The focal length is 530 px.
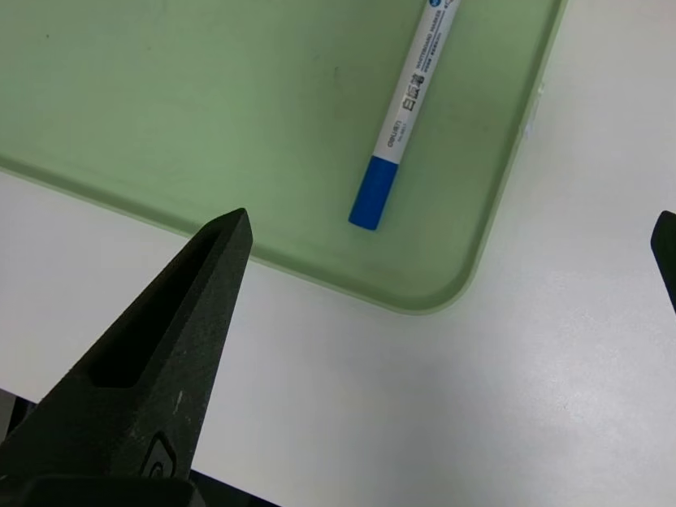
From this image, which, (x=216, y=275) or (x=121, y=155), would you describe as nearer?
(x=216, y=275)

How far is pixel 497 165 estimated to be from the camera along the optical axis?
0.275 meters

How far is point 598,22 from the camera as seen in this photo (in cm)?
25.8

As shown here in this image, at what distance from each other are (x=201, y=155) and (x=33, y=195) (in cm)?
11.9

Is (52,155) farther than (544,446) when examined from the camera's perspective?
Yes

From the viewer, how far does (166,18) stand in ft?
1.056

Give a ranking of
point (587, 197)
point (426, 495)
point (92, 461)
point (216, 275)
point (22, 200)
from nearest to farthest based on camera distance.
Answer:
point (92, 461)
point (216, 275)
point (587, 197)
point (426, 495)
point (22, 200)

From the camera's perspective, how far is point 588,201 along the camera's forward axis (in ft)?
0.870

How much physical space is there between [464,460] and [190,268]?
243 mm

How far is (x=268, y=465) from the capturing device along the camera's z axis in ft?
1.068

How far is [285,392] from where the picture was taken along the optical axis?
319mm

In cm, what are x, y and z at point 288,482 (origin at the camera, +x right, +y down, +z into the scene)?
(-2.9, 13.8, 32.3)

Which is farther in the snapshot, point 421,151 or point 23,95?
point 23,95

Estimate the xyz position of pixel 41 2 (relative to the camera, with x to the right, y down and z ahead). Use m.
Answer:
(-0.179, -0.153, 0.344)

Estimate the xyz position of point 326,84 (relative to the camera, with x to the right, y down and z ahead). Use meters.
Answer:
(-0.006, -0.095, 0.298)

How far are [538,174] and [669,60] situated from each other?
8.7cm

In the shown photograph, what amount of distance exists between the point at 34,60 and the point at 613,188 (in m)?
0.352

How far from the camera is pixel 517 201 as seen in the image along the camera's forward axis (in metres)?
0.276

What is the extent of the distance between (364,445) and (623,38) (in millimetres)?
265

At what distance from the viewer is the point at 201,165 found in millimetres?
322

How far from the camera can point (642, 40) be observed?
253 mm

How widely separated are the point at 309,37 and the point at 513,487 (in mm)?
278

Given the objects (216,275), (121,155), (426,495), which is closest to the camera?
(216,275)
